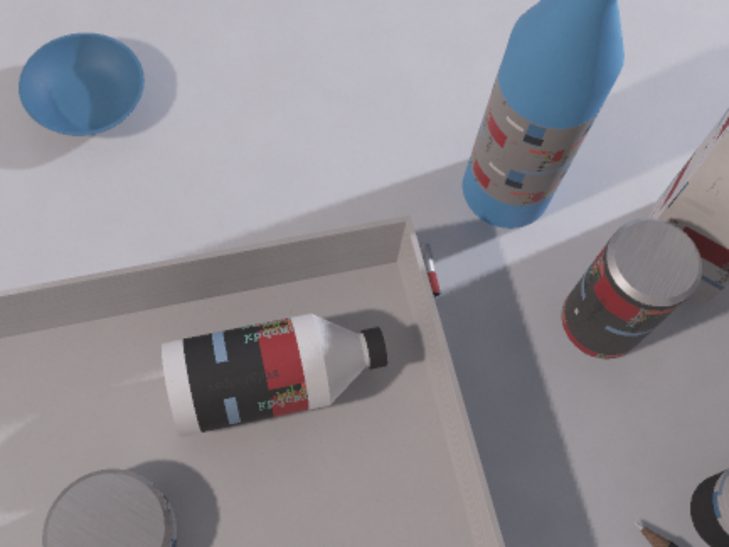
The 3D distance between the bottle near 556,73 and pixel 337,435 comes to 11.8 in.
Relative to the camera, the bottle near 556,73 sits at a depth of 21.7 in.
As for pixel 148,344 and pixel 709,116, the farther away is pixel 709,116.
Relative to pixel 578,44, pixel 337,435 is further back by 4.4 in.
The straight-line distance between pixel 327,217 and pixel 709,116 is 14.2 in.
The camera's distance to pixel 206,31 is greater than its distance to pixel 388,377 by 4.9 in.
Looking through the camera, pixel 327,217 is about 28.4 in away.
